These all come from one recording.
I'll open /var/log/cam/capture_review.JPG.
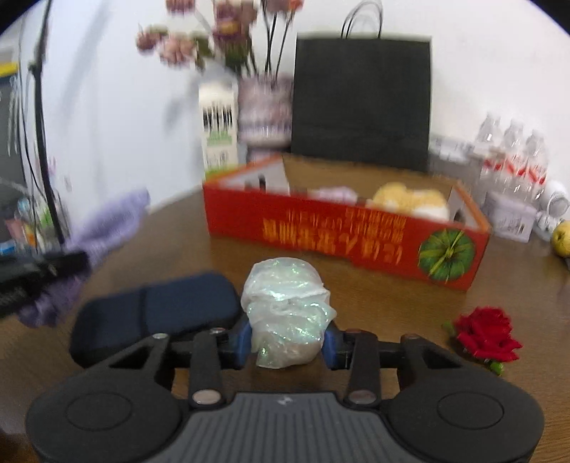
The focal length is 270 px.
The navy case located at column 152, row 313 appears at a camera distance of 0.17 metres.
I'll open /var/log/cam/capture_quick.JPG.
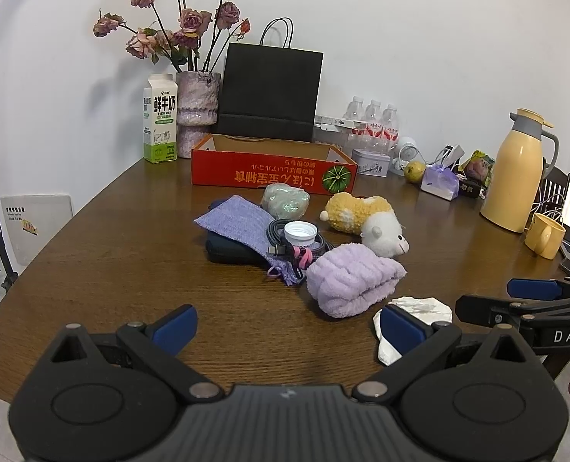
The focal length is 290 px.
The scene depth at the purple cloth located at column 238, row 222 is 0.34 metres.
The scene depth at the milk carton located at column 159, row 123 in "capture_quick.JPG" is 0.64 metres.
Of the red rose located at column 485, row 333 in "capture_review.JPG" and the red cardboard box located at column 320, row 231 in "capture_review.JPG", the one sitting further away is the red cardboard box.
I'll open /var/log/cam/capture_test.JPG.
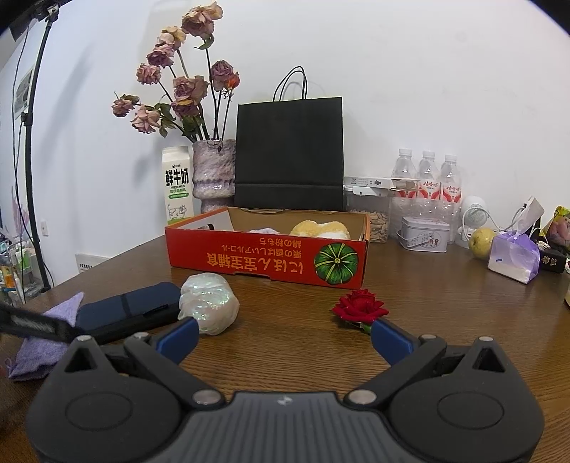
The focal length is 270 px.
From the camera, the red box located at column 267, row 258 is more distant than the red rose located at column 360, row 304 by 0.12 metres.
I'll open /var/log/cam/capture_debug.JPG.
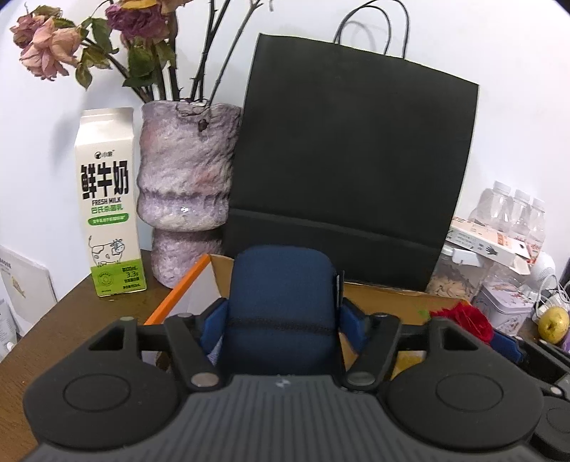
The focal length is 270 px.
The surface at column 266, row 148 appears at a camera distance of 0.26 metres.
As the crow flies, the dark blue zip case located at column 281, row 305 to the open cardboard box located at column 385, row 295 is 0.20 metres.
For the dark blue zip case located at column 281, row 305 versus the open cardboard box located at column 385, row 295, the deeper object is the open cardboard box.
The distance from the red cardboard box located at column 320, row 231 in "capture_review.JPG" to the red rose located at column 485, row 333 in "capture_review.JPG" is 0.18 metres.
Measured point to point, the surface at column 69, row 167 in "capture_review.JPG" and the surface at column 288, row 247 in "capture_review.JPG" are 1.42 metres apart.
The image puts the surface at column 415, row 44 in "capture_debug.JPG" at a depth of 0.28 metres.
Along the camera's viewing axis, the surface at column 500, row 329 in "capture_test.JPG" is 0.23 metres out.
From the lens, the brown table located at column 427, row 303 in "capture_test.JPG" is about 0.31 metres away.
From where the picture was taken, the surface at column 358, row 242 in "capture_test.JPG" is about 0.33 metres away.
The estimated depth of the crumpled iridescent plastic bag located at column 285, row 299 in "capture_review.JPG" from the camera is 0.12 metres.
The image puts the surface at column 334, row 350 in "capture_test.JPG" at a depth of 0.24 metres.
